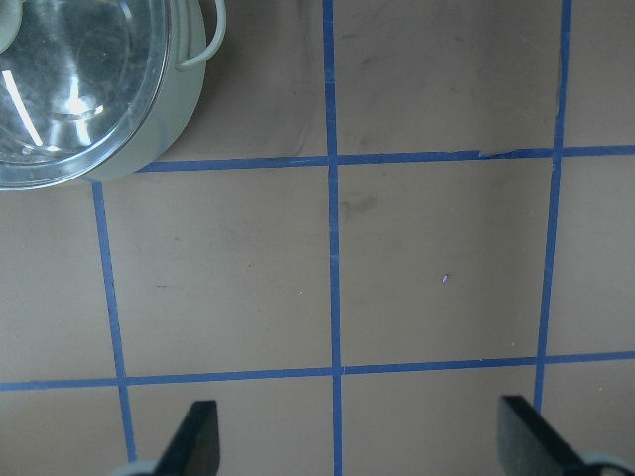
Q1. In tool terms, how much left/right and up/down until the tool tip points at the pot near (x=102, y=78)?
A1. left 0.184 m, up 0.165 m

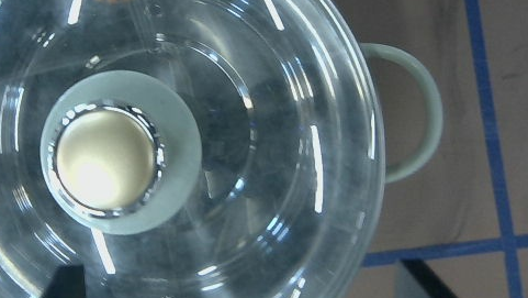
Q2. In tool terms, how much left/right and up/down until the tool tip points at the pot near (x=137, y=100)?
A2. left 0.038 m, up 0.047 m

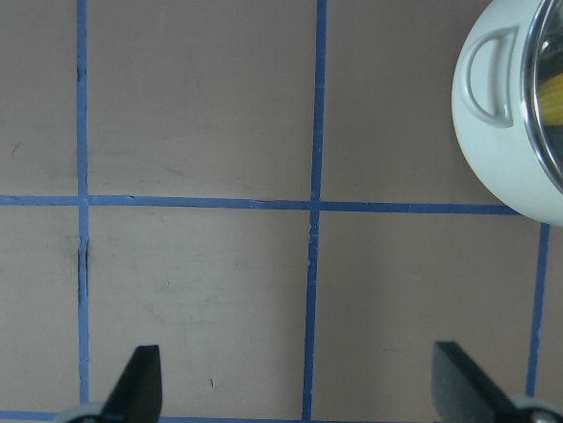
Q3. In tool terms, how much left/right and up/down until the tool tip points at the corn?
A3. right 0.234 m, up 0.108 m

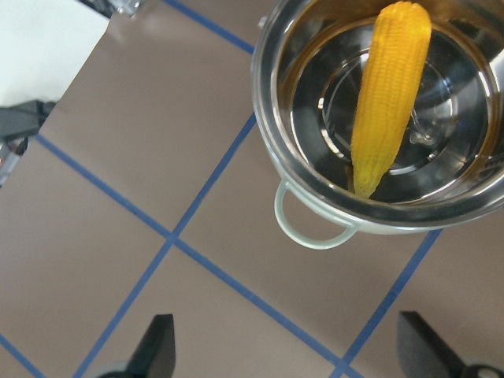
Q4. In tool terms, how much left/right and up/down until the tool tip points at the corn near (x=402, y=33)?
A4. right 0.116 m, up 0.177 m

